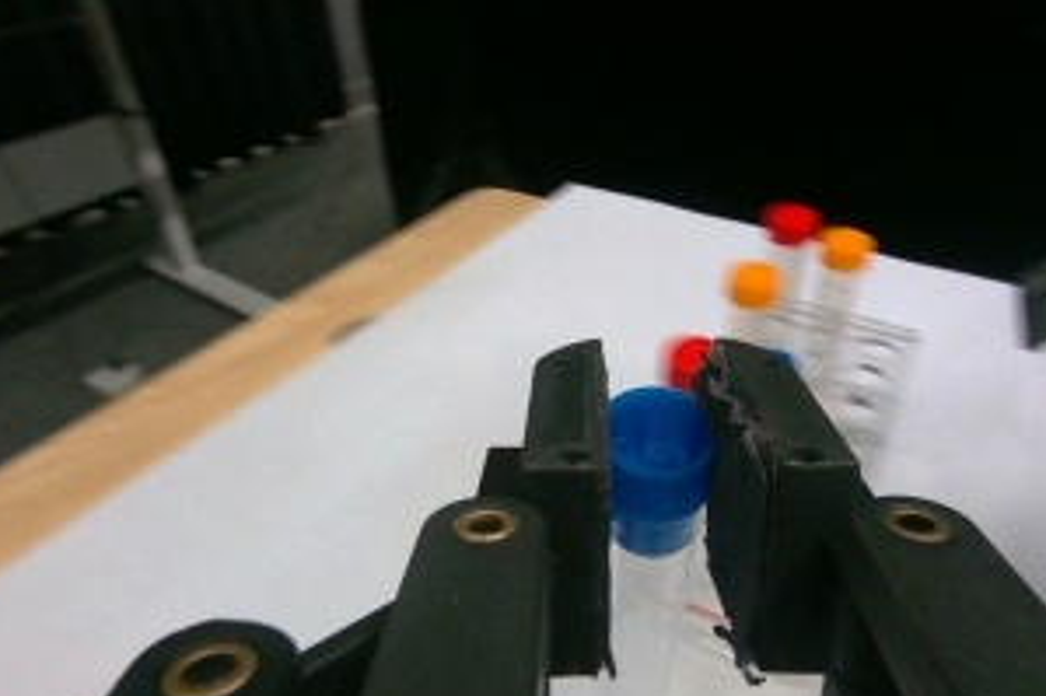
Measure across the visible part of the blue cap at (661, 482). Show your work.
True size ~ 2.2 cm
Edge pixels: (661, 386), (661, 554)
Apparent size = 554 - 386 = 168 px
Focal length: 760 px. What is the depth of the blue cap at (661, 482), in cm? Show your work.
Depth = focal length * true size / apparent size = 760 * 2.2 / 168 = 10.0 cm
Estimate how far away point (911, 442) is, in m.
0.40
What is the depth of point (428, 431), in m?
0.41
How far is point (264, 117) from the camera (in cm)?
231.2
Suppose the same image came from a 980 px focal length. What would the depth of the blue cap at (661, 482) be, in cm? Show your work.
Depth = focal length * true size / apparent size = 980 * 2.2 / 168 = 12.8 cm
